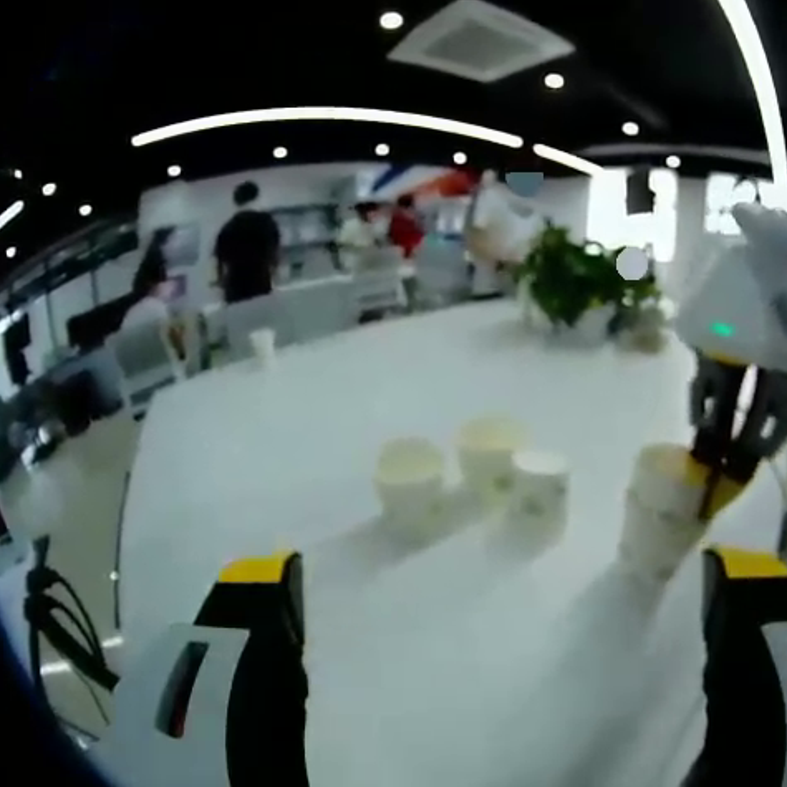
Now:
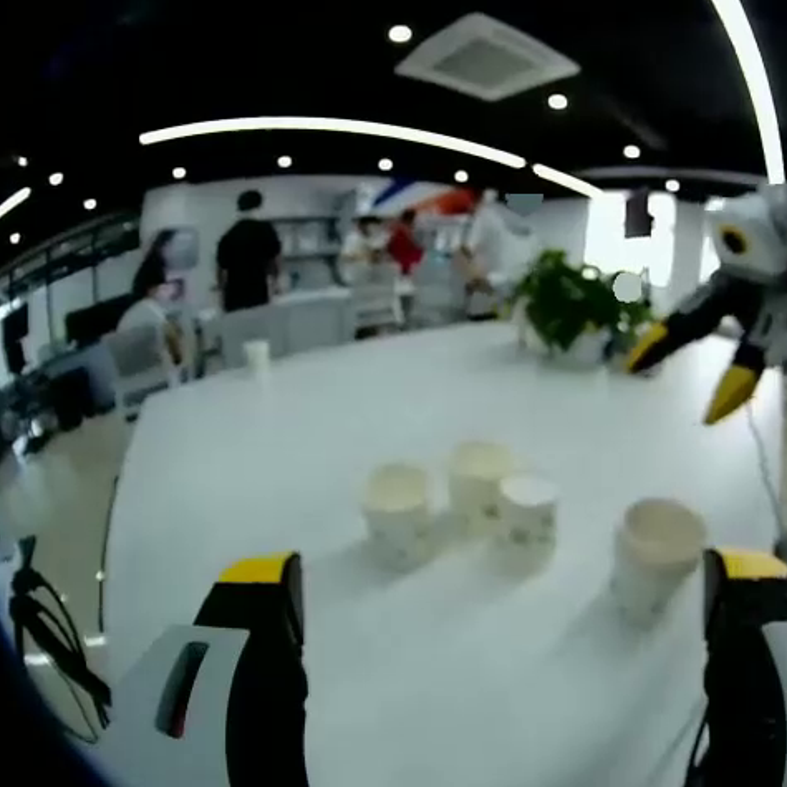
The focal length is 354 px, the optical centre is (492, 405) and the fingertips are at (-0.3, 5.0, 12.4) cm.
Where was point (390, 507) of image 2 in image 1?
[403, 480]
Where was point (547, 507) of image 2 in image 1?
[559, 477]
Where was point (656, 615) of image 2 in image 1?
[668, 582]
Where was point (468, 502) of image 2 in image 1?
[479, 478]
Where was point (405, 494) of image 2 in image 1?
[419, 467]
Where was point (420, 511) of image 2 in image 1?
[433, 485]
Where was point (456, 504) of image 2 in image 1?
[468, 480]
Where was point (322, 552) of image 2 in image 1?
[335, 533]
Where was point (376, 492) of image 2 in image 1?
[389, 466]
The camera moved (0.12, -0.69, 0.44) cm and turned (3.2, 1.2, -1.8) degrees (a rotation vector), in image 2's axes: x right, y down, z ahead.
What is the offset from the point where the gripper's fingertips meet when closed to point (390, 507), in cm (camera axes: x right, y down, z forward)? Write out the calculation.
Match in image 1: (403, 480)
Lens distortion: small
Without the rotation = (403, 480) rotated by (-3.2, -1.2, 1.8) degrees = (391, 498)
Parallax in y = 498 − 507 = -9 px, too small to triangulate
Depth by eye ≈ 26.6 cm
Right of the camera ≈ -8.2 cm
Down from the camera ≈ 8.2 cm
From the fingertips = (right, down, depth) − fingertips = (-8.2, 8.2, 26.6) − (-0.3, 5.0, 12.4) = (-7.9, 3.2, 14.2) cm
Would closing now pinch that exact spot? no
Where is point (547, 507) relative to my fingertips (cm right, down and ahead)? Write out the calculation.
Match in image 1: (559, 477)
Lens distortion: small
Without the rotation = (559, 477) rotated by (-3.2, -1.2, 1.8) degrees = (550, 500)
Parallax in y = 500 − 507 = -7 px, too small to triangulate
Depth by eye ≈ 28.1 cm
Right of the camera ≈ 4.6 cm
Down from the camera ≈ 8.5 cm
From the fingertips = (right, down, depth) − fingertips = (4.6, 8.5, 28.1) − (-0.3, 5.0, 12.4) = (4.9, 3.5, 15.7) cm
Would closing now pinch that exact spot? no
